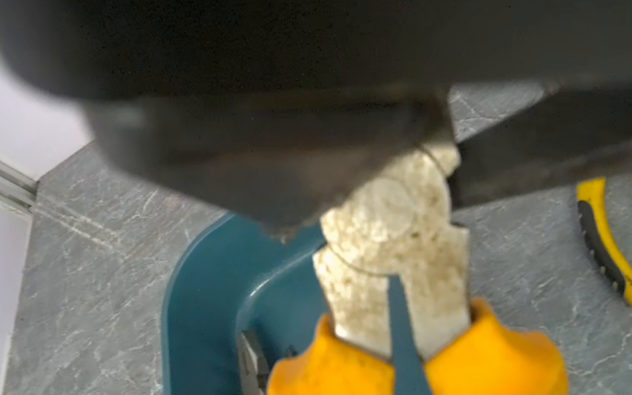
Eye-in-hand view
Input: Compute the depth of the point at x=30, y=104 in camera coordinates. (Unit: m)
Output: 0.58
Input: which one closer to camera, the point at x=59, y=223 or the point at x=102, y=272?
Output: point at x=102, y=272
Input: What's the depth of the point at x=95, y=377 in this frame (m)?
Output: 0.42
